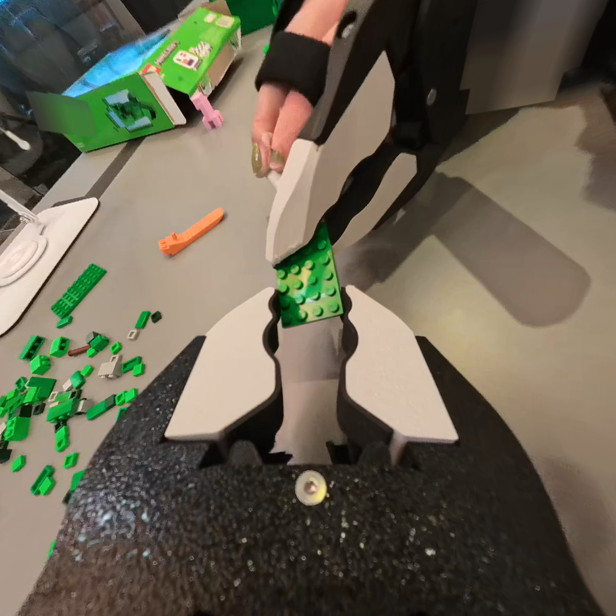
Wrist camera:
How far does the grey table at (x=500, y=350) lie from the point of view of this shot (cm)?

13.2 centimeters

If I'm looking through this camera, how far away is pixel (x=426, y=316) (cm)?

15.2 centimeters

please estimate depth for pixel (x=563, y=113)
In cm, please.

18.8 centimeters

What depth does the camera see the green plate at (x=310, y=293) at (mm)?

126 millimeters

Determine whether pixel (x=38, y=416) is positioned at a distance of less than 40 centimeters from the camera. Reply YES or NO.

YES

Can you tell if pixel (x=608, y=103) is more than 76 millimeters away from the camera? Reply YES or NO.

YES

